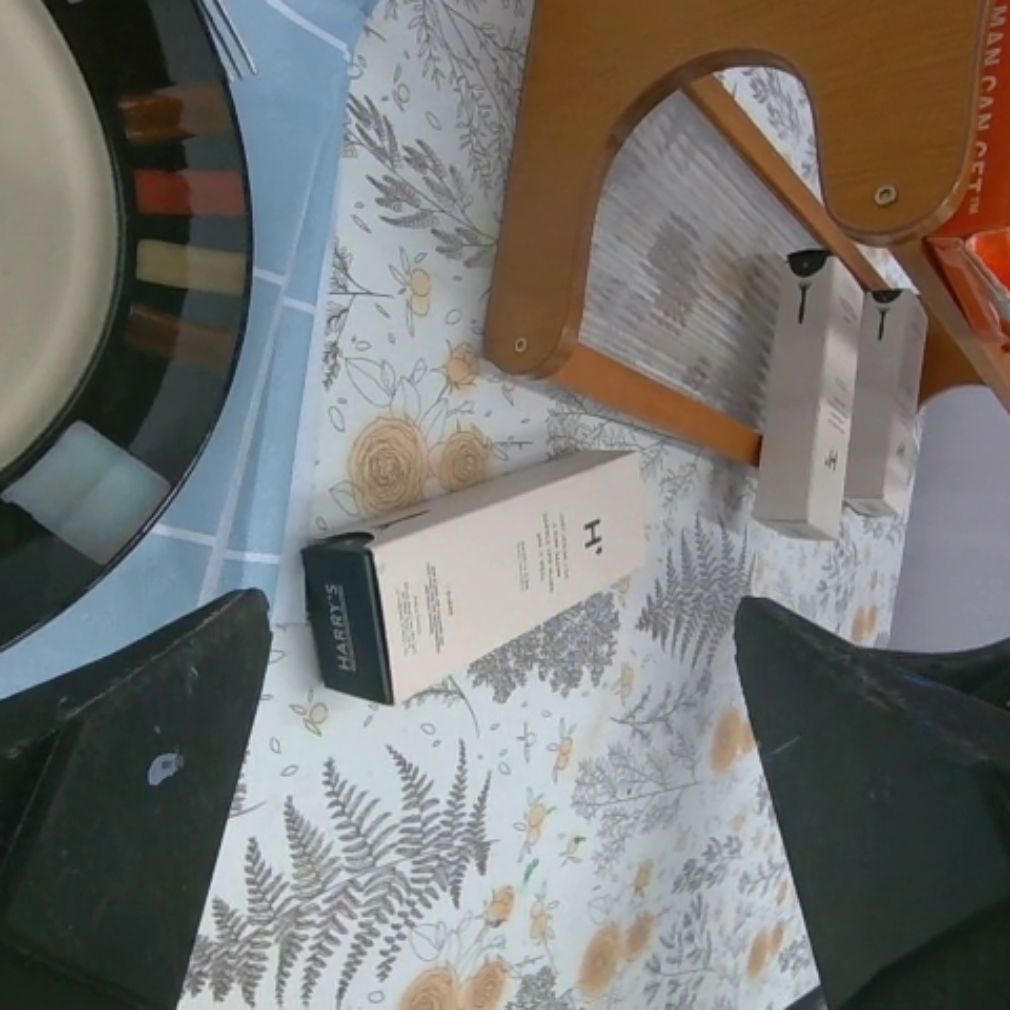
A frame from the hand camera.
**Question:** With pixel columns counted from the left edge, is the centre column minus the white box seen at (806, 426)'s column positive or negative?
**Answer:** negative

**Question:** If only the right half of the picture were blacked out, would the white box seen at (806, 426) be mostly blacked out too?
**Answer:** yes

